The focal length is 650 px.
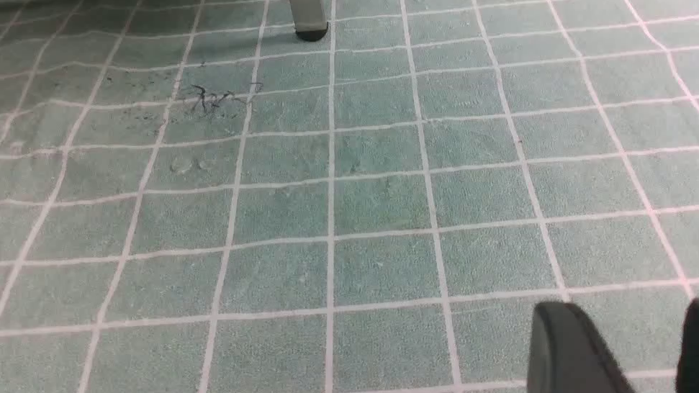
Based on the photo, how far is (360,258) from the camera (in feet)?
0.934

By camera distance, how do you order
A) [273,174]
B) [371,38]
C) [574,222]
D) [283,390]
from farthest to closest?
[371,38]
[273,174]
[574,222]
[283,390]

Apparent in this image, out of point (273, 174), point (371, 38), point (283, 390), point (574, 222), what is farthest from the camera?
point (371, 38)

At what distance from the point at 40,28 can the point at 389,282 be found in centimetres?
33.8

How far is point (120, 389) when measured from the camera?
0.828ft

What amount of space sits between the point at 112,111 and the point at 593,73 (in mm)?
276

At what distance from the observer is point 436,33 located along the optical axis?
412 mm

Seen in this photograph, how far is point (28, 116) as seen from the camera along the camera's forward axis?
0.390 m

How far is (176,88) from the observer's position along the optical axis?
39.5cm

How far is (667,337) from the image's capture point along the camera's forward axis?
0.242 meters

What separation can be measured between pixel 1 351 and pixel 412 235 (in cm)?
17.7

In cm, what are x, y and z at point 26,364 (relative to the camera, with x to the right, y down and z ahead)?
(-12.9, 6.7, 26.5)

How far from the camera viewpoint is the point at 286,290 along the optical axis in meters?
0.277

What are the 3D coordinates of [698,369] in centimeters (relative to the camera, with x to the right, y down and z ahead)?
(5.4, 2.7, 10.0)

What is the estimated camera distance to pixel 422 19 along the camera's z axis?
42.5cm

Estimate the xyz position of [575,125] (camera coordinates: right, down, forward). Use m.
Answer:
(0.117, -0.037, 0.335)

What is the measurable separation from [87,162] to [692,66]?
335mm

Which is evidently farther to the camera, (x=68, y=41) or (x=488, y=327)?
(x=68, y=41)

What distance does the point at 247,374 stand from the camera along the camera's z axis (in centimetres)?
25.0

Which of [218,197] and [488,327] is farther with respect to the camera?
[218,197]

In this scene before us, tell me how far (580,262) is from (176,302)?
0.171 m

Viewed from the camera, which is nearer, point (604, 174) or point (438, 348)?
point (438, 348)
